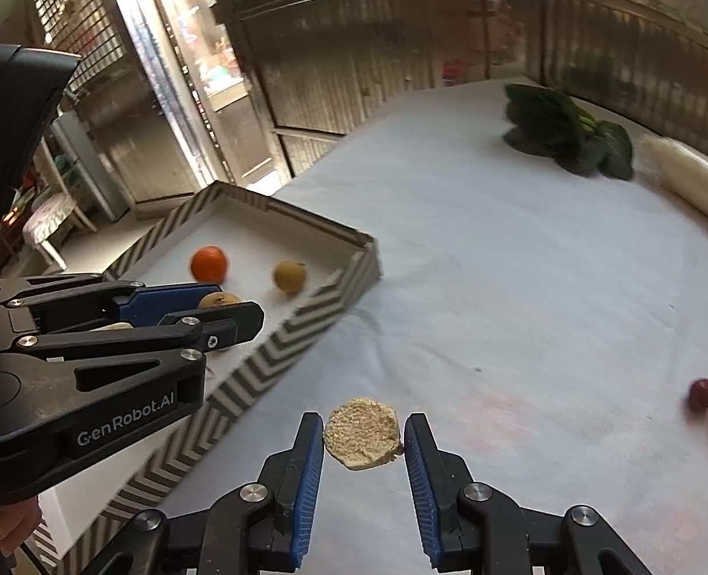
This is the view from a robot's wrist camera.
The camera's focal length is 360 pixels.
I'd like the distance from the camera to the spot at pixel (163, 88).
About 140.9 cm.

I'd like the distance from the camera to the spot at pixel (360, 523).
About 15.1 cm.

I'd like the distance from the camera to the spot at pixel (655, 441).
About 13.8 cm.

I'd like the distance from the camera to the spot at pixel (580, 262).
About 23.6 cm.

